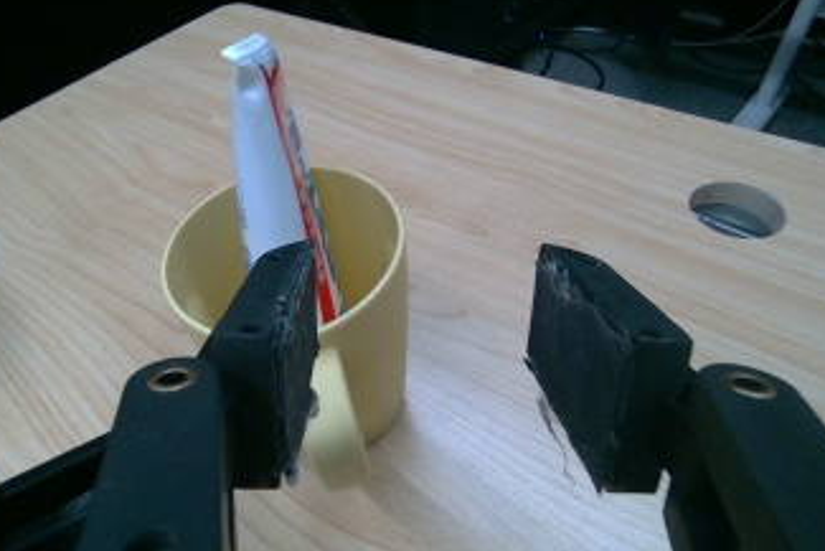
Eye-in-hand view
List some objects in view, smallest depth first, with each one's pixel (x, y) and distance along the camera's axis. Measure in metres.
1. white toothpaste tube: [277, 196]; 0.174 m
2. yellow mug: [359, 369]; 0.191 m

